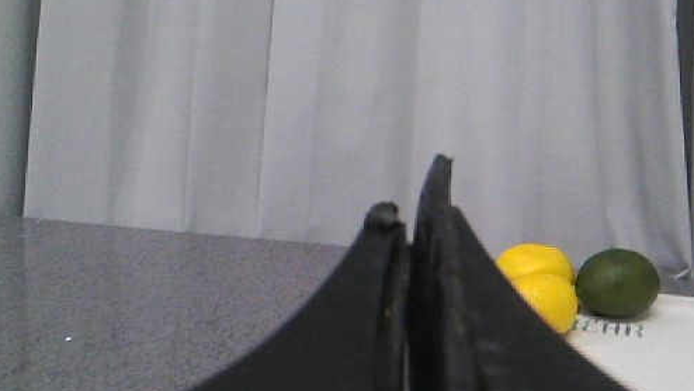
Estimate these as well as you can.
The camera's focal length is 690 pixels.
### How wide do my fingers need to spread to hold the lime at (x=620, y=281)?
0.079 m.

